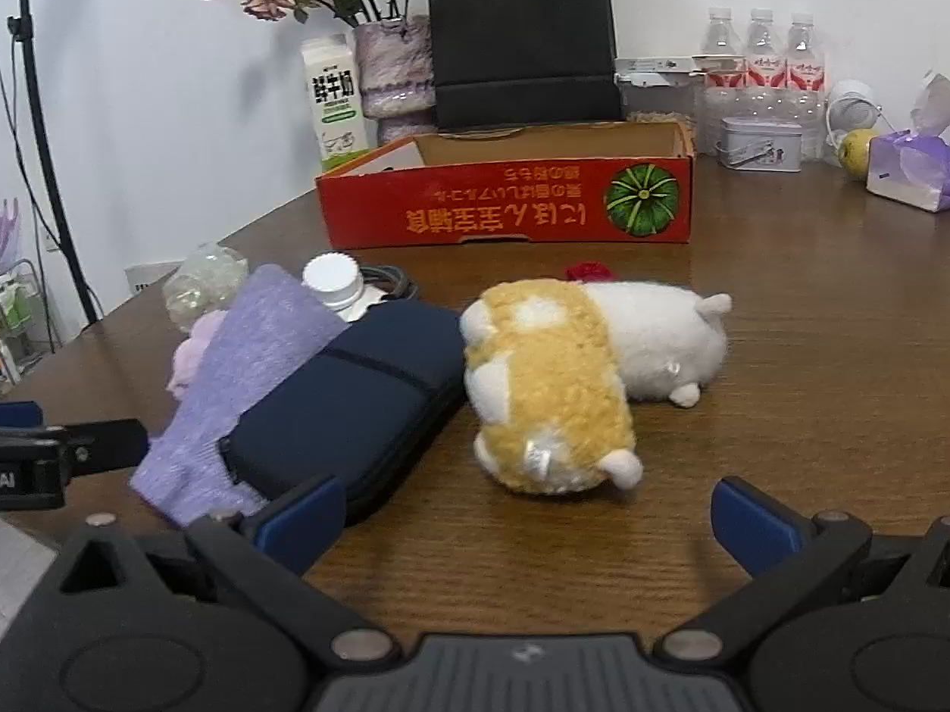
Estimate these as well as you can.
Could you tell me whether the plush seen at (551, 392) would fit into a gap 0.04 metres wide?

no

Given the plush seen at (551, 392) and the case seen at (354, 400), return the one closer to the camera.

The closer one is the plush.

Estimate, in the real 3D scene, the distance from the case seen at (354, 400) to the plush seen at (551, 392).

Approximately 0.089 metres.

